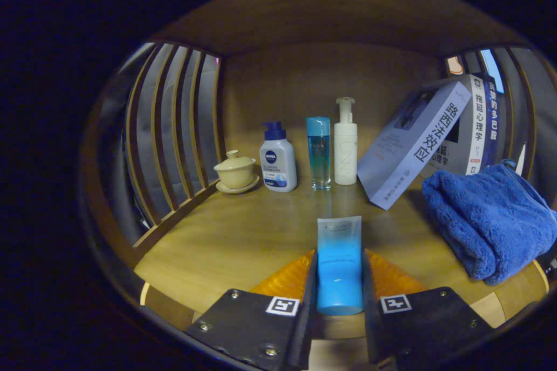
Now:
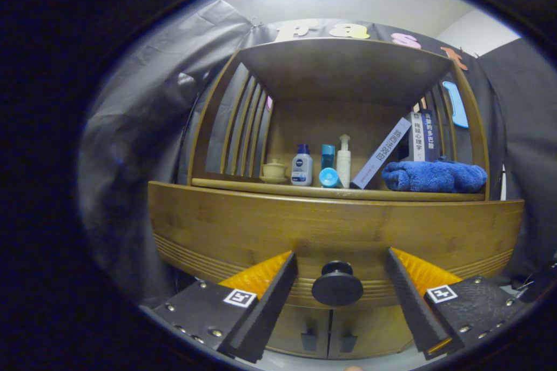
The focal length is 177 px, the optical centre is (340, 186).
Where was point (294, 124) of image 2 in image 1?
[256, 84]
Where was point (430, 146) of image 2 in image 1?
[493, 136]
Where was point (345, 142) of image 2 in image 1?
[347, 109]
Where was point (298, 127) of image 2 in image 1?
[263, 88]
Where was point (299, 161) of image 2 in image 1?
[270, 154]
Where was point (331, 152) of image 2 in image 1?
[324, 132]
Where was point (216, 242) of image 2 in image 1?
out of view
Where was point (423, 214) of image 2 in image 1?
out of view
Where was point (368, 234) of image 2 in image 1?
out of view
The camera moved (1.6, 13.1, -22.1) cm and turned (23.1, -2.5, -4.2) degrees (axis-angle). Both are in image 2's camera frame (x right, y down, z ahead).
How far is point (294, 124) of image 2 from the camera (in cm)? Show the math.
Same point in image 1: (256, 84)
Lens distortion: too large to triangulate
Depth by eye ≈ 59.5 cm
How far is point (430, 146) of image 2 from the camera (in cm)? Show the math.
Same point in image 1: (493, 136)
Lens distortion: too large to triangulate
Depth by eye ≈ 42.2 cm
